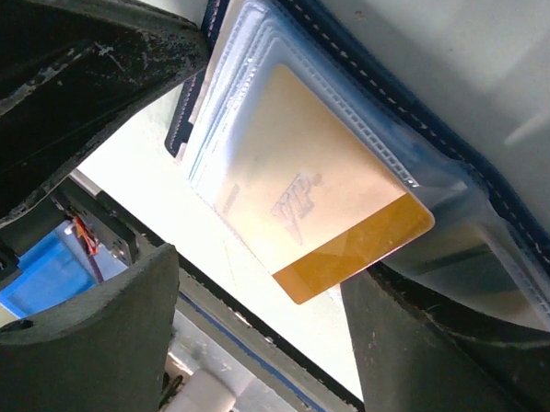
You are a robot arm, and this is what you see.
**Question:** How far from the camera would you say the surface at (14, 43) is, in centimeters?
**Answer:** The camera is 8.3 centimeters from the surface at (14, 43).

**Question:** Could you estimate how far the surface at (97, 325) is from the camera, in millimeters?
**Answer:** It's about 75 millimeters away.

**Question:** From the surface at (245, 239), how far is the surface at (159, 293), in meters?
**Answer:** Approximately 0.037 meters.

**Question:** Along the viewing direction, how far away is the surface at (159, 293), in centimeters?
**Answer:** I'd say 12.0 centimeters.

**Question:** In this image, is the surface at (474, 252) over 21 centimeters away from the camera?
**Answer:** No.

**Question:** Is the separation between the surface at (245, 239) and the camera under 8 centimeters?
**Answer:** No.

